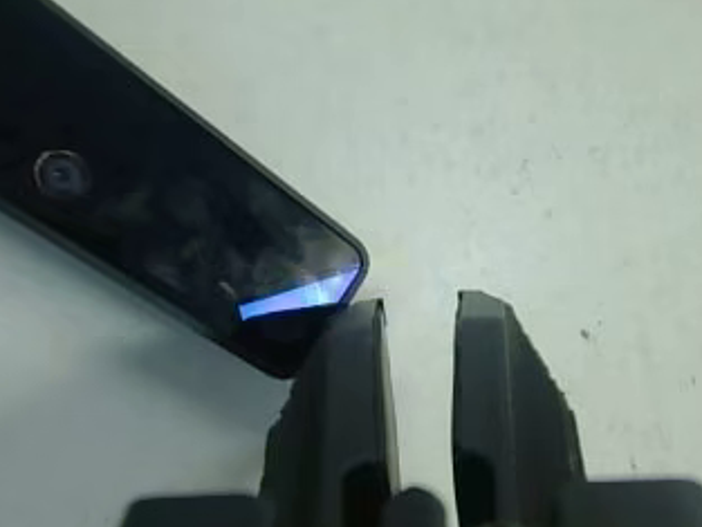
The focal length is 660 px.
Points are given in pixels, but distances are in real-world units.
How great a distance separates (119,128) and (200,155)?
12 millimetres

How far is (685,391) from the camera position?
16.3cm

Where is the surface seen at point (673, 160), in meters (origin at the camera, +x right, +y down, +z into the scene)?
(0.081, -0.026, 0.163)

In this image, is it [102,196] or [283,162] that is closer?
[102,196]

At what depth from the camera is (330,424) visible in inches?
3.20

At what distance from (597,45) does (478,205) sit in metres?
0.050

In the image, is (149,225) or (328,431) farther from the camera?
(149,225)

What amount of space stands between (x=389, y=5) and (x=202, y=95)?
0.041m

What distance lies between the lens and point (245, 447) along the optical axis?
122 millimetres

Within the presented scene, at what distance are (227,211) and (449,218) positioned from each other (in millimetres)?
48

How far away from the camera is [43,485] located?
11.0 cm

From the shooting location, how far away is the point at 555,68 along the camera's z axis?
5.88 inches

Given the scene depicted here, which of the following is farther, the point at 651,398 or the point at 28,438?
the point at 651,398

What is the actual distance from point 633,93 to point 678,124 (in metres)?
0.016

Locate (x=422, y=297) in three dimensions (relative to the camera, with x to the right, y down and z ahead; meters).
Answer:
(0.015, 0.007, 0.135)

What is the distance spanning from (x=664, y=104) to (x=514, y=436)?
120 millimetres

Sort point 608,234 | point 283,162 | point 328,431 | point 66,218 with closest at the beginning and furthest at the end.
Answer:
point 328,431, point 66,218, point 283,162, point 608,234

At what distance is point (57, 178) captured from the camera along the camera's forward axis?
103mm

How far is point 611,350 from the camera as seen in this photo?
0.504 feet

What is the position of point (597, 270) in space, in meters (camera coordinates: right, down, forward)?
(0.058, 0.001, 0.153)

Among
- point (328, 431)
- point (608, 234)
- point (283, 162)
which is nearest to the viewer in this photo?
point (328, 431)

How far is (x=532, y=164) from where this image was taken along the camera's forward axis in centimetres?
14.6

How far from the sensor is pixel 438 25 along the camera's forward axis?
0.456 feet
